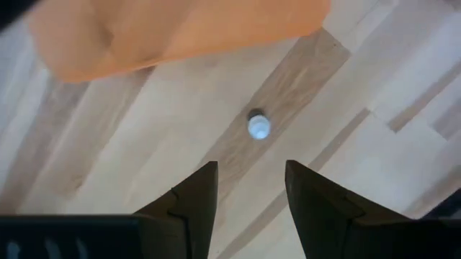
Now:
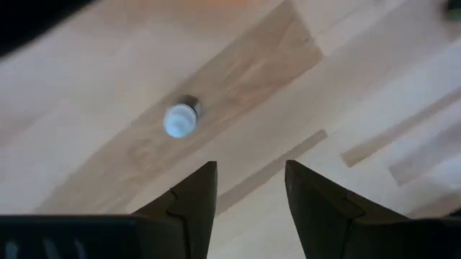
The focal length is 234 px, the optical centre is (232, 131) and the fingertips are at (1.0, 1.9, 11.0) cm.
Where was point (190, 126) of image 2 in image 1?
[269, 128]
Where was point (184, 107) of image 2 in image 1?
[262, 116]
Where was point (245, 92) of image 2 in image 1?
[297, 95]
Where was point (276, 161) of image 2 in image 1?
[332, 142]
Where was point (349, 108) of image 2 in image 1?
[383, 86]
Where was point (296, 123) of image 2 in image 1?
[342, 108]
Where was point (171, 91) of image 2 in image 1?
[244, 107]
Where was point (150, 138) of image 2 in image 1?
[235, 145]
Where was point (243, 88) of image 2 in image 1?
[295, 92]
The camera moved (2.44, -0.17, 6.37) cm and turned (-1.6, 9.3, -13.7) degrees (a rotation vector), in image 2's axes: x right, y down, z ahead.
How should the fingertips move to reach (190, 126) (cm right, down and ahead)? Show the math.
Same point in image 1: (269, 128)
Lens distortion: small
Corrected for the turn = (269, 128) rotated by (1.6, -9.3, 13.7) degrees = (232, 126)
Shift in x = 232 − 190 = 42 px
Pixels from centre = 232 − 232 = 0 px
Depth = (focal length × move right − pixels from centre × move ahead) / shift = (234 × 2.44 − 0 × 6.37) / 42 = (570.96 − 0) / 42 = 570.96 / 42 = 13.6 cm
Right of the camera = (x − centre x) × depth / focal length = (190 − 232) × 13.6 / 234 = -2.4 cm
Down from the camera = (y − centre y) × depth / focal length = (126 − 131) × 13.6 / 234 = -0.3 cm
Offset = (right, down, depth) − fingertips = (-2.4, -0.3, 13.6) − (1.0, 1.9, 11.0) = (-3.4, -2.2, 2.6) cm
Between the fingers? no
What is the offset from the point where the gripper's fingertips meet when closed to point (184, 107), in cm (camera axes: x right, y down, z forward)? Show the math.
Same point in image 1: (262, 116)
Lens distortion: small
Corrected for the turn = (262, 116) rotated by (1.6, -9.3, 13.7) degrees = (228, 113)
Shift in x = 228 − 184 = 44 px
Pixels from centre = 228 − 232 = -4 px
Depth = (focal length × move right − pixels from centre × move ahead) / shift = (234 × 2.44 − (-4) × 6.37) / 44 = (570.96 − (-25.48)) / 44 = 596.44 / 44 = 13.6 cm
Right of the camera = (x − centre x) × depth / focal length = (184 − 232) × 13.6 / 234 = -2.8 cm
Down from the camera = (y − centre y) × depth / focal length = (107 − 131) × 13.6 / 234 = -1.4 cm
Offset = (right, down, depth) − fingertips = (-2.8, -1.4, 13.6) − (1.0, 1.9, 11.0) = (-3.8, -3.3, 2.6) cm
Between the fingers? no
